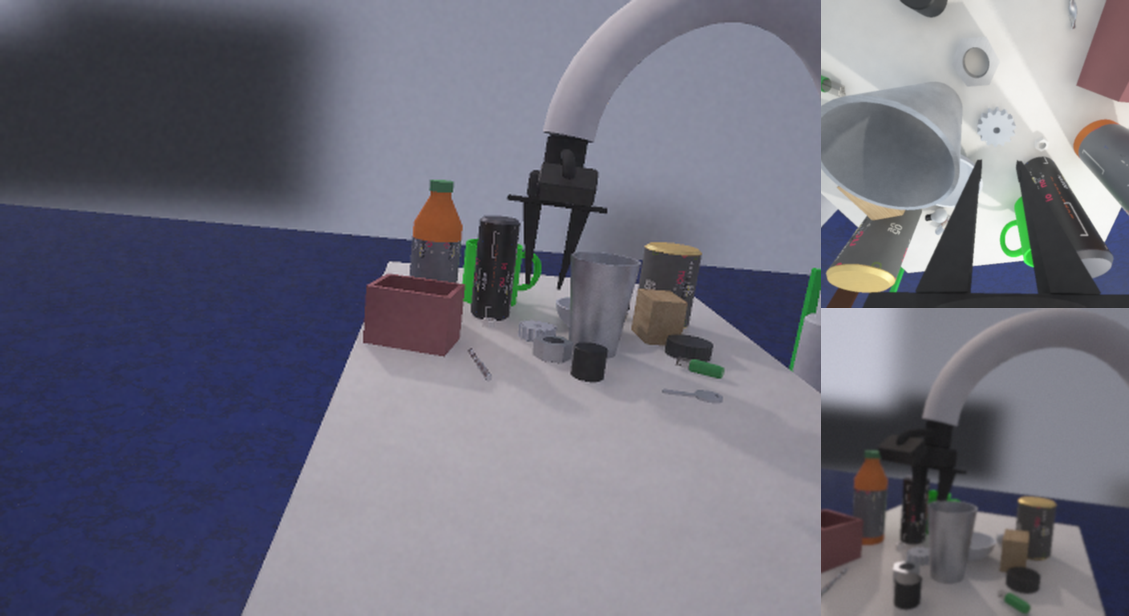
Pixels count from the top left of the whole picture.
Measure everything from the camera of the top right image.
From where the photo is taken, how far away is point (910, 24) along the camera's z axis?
0.151 m

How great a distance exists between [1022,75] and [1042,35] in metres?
0.038

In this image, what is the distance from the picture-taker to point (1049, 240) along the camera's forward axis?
83 mm

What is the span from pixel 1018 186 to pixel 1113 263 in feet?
8.913

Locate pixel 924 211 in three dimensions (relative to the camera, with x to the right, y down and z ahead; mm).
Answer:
(-89, 106, 301)

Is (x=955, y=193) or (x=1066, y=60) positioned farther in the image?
(x=955, y=193)

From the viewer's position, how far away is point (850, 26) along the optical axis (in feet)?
0.514

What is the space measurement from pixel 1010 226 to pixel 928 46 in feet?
0.932

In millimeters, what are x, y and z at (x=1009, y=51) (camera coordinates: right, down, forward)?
(37, -102, 154)

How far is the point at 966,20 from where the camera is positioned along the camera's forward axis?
145mm

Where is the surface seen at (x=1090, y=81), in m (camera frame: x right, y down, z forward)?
(0.114, -0.070, 0.140)

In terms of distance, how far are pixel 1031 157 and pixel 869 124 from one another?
18.9 centimetres

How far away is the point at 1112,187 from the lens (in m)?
0.137

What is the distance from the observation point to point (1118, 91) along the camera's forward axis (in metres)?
0.109

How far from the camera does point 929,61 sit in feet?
0.544

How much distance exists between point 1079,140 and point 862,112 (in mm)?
224

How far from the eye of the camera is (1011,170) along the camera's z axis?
9.31 inches

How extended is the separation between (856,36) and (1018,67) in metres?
0.157

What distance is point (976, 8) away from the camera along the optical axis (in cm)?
13.9

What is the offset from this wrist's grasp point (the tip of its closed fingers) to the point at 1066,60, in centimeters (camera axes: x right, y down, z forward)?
(7.1, -10.6, 0.0)

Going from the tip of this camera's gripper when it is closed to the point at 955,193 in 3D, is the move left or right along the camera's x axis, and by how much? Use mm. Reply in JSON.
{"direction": "left", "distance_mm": 53}
